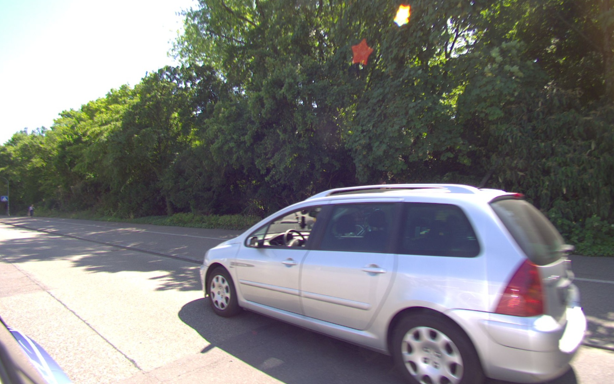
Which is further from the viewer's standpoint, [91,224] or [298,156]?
[91,224]

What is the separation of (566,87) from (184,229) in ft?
39.2

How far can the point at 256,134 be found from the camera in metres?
13.9

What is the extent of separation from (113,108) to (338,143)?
2228 cm

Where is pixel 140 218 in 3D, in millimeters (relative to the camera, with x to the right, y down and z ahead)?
(-9366, 1430, 18587)

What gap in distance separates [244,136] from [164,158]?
12.2 metres

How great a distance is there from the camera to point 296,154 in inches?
484

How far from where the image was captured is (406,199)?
107 inches

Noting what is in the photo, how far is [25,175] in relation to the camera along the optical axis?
56.6m

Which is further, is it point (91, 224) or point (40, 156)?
point (40, 156)

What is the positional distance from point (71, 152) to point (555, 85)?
38773 mm

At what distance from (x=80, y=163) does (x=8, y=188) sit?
30.9 metres

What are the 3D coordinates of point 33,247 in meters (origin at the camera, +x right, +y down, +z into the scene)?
(-6.87, 1.36, 8.25)

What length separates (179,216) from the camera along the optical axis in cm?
1771

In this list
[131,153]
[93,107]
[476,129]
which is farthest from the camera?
[93,107]

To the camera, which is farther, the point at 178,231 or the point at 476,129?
the point at 178,231

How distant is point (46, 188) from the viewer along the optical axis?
47231mm

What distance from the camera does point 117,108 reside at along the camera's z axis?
24278 mm

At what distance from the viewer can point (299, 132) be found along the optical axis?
38.3ft

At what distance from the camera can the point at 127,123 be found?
805 inches

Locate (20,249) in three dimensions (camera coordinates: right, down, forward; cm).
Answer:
(-696, 135, 798)

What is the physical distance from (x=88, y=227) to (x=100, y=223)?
2.02 metres

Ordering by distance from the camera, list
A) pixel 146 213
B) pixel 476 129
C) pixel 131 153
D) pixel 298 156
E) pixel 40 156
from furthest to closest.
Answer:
pixel 40 156 → pixel 131 153 → pixel 146 213 → pixel 298 156 → pixel 476 129
